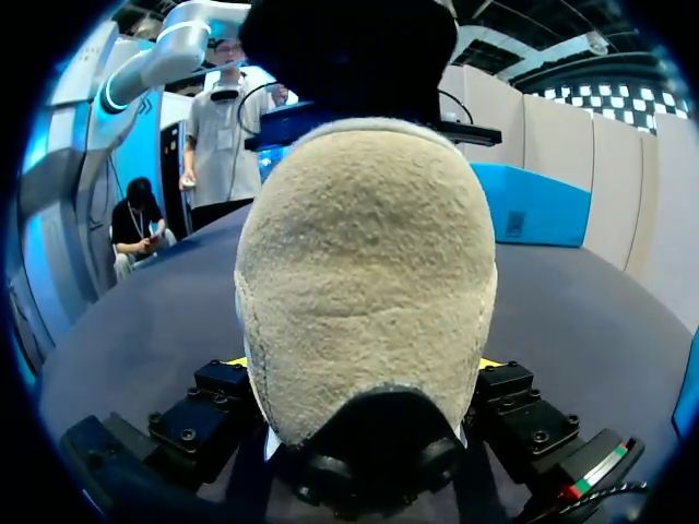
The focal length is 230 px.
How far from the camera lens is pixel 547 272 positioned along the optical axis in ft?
0.843

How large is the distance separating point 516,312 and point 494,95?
7.151ft

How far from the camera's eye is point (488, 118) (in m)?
1.435

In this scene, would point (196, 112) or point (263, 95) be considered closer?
point (196, 112)

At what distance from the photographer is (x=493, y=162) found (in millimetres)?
1613

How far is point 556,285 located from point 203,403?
34.6 centimetres

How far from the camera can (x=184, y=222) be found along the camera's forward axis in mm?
2035

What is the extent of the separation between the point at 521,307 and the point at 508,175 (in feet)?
0.833

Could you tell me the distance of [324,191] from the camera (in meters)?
0.049

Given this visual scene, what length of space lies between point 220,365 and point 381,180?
3.45 inches

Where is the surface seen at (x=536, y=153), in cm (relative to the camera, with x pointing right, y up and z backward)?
(168.0, 112.6, -156.4)

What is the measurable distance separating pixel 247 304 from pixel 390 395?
43mm

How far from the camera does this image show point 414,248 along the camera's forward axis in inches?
2.01

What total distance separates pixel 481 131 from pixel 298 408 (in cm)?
13.9

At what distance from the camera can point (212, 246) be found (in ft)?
1.127

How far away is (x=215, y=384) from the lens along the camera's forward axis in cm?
6.1

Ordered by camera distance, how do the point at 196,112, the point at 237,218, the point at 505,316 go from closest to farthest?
the point at 505,316
the point at 237,218
the point at 196,112

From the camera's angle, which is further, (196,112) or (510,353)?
(196,112)

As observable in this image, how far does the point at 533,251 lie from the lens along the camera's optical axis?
33.1 centimetres

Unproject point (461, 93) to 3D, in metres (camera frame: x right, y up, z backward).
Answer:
(0.773, 1.400, -1.318)

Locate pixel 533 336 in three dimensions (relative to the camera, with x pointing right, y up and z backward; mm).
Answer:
(140, -57, -147)

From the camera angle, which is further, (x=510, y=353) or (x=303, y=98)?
(x=510, y=353)

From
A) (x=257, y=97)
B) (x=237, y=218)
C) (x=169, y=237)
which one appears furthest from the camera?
(x=169, y=237)
